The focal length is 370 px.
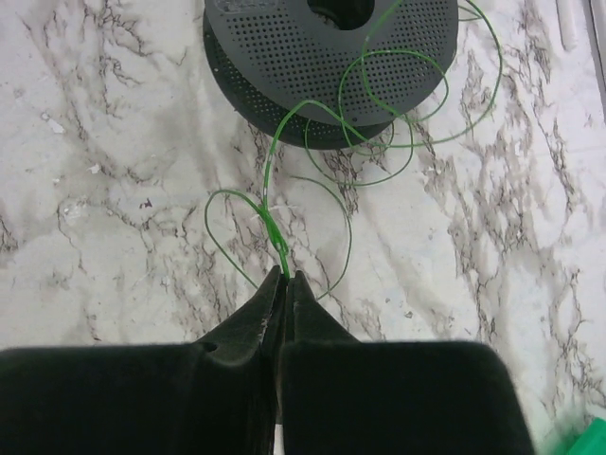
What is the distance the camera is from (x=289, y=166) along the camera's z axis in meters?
0.321

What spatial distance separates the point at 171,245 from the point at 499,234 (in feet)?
1.018

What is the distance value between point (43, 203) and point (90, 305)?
0.084 m

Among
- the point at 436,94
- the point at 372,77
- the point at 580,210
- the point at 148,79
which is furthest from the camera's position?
the point at 580,210

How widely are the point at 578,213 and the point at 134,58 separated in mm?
461

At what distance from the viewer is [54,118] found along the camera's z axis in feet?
0.912

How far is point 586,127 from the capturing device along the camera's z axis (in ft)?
1.346

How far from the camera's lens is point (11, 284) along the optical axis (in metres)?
0.263

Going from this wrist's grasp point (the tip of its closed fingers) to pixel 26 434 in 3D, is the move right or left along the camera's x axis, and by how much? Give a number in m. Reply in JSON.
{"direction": "left", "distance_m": 0.016}

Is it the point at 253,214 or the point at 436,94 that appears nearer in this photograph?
the point at 253,214

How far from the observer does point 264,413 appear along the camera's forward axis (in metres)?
0.063

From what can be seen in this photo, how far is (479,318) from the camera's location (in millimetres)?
358

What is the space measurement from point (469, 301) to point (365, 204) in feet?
0.461

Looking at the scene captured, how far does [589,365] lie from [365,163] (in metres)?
0.322

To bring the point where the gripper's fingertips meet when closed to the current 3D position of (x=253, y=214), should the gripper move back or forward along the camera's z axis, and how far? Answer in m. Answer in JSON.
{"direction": "forward", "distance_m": 0.161}

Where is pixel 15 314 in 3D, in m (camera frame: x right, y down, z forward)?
(-0.208, 0.060, 0.263)

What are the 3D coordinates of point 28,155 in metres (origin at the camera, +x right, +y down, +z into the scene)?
(-0.206, -0.055, 0.272)

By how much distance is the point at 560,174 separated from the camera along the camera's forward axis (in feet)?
1.299

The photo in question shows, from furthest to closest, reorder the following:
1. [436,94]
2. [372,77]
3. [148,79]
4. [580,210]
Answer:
[580,210] > [436,94] > [148,79] > [372,77]

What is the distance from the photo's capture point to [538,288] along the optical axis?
0.378 meters

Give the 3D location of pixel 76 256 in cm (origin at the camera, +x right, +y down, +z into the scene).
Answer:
(-17.2, 2.0, 27.5)

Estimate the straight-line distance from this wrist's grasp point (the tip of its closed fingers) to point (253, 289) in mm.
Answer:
164

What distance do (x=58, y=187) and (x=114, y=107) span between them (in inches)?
2.92

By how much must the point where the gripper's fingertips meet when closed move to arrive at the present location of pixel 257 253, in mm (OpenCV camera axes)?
(-35, 0, 160)

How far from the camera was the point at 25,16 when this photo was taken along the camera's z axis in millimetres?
278

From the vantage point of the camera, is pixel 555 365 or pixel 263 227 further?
pixel 555 365
